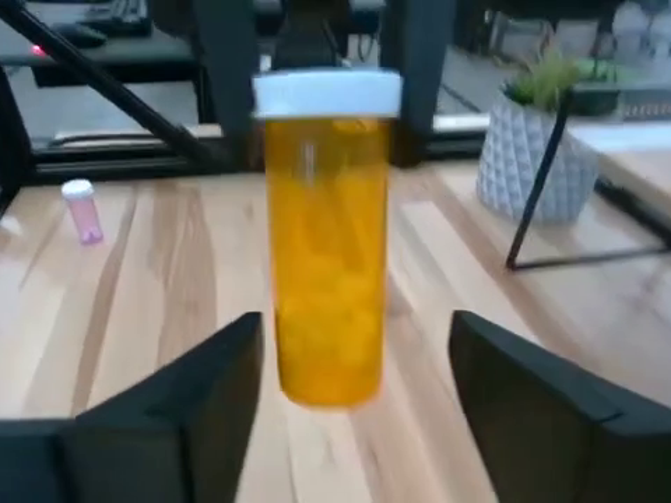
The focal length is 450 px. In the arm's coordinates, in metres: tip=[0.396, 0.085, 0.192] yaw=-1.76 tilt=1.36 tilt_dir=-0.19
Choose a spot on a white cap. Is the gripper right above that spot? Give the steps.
White cap: pixel (340, 91)
Where the gripper would land: (361, 330)
Error right in the image ≈ -0.006 m
Error up in the image ≈ 0.001 m
Image right, in the arm's axes = (cos(yaw), sin(yaw)) = (cos(-1.76), sin(-1.76)) = (-0.188, -0.982)
Image up, in the arm's axes = (-sin(yaw), cos(yaw)) = (0.982, -0.188)
Move = error right × image right + error up × image up = -0.006 × (-0.188, -0.982) + 0.001 × (0.982, -0.188) = (0.002, 0.006) m
New position = tip + move = (0.396, 0.085) + (0.002, 0.006) = (0.398, 0.091) m
Distance to move = √(0.002² + 0.006²) = 0.006 m
Lined up (within 0.02 m)? 0.006 < 0.02, so yes
